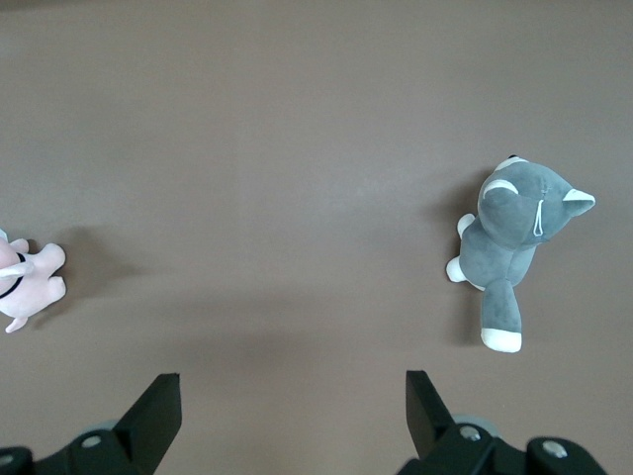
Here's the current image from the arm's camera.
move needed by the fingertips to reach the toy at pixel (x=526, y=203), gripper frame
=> The TCP reaches the toy at pixel (x=526, y=203) after a tool-frame translation of 0.273 metres right, 0.068 metres up and 0.319 metres forward.
